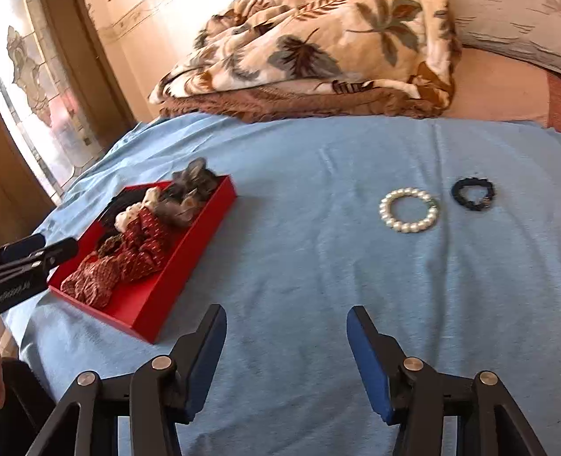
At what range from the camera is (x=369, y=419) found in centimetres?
14.1

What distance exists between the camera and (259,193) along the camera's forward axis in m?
0.37

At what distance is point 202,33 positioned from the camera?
0.73 metres

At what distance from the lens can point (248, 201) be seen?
1.194ft

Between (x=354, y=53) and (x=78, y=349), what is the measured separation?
62.8 centimetres

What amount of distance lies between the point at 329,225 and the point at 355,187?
0.242 ft

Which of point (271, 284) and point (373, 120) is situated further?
point (373, 120)

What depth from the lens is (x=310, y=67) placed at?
455 millimetres

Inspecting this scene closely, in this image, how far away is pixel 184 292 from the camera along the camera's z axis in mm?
269

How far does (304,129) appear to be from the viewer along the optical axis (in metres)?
0.50

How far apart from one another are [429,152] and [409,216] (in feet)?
0.48

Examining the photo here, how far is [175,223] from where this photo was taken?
32.0 centimetres

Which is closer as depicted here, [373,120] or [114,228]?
[114,228]

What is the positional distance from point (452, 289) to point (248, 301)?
18.6cm

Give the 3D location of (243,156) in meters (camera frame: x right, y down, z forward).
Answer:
(-0.066, -0.127, 0.467)

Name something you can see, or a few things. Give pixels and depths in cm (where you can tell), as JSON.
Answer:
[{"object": "dark bracelet", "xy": [471, 193]}, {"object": "red tray", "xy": [151, 309], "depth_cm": 22.7}, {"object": "white pearl bracelet", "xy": [408, 210]}]

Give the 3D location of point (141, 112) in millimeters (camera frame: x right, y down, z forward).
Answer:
(-716, -607, 1176)

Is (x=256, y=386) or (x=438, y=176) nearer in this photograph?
(x=256, y=386)
